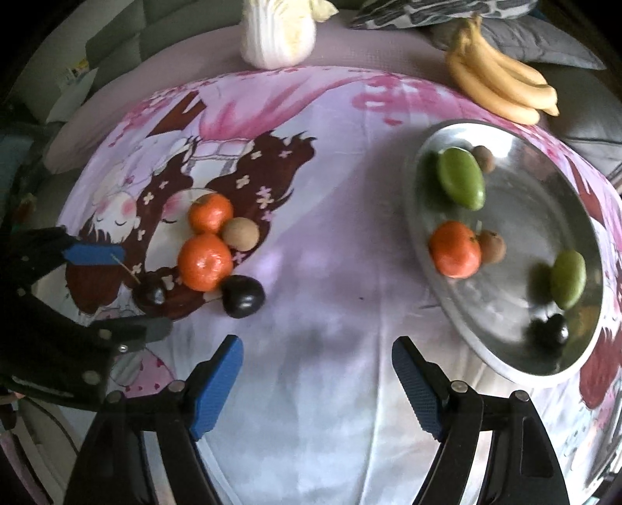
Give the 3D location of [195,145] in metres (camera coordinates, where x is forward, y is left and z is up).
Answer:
(0.214, 0.135, 0.144)

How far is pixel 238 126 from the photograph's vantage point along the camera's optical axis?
8.59 inches

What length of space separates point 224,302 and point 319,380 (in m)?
0.08

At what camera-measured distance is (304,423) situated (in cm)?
13.4

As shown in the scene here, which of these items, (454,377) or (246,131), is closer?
(454,377)

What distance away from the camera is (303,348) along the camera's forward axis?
0.490ft

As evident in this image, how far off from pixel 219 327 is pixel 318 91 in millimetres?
270

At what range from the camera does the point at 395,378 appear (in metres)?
0.14

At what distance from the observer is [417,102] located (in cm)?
20.2

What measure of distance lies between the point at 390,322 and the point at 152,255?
212mm

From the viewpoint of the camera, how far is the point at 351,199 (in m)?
0.17

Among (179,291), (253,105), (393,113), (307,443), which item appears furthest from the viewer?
(253,105)

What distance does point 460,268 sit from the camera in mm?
131

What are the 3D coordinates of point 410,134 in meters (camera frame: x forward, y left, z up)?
(0.188, -0.091, 0.133)

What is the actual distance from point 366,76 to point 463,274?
0.893 feet

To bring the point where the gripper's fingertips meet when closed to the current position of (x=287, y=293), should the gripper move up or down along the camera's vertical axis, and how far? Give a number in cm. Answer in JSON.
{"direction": "up", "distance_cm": 2.3}

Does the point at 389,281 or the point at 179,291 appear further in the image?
the point at 179,291

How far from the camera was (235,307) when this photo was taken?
150mm

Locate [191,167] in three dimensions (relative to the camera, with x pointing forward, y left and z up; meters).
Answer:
(0.206, 0.128, 0.110)

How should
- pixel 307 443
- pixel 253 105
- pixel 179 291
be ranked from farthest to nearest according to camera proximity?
pixel 253 105
pixel 179 291
pixel 307 443

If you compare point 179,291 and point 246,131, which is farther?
point 246,131

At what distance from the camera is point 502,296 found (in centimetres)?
14.2

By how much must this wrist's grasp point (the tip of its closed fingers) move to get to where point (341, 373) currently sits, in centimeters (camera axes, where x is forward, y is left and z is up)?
(1.2, -1.5, -2.6)

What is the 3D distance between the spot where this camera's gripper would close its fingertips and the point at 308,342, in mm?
23

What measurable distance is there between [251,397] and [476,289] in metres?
0.18

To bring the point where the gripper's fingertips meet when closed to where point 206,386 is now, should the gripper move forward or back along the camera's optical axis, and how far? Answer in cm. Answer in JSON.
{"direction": "back", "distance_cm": 5.6}

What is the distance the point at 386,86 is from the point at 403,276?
0.24 metres
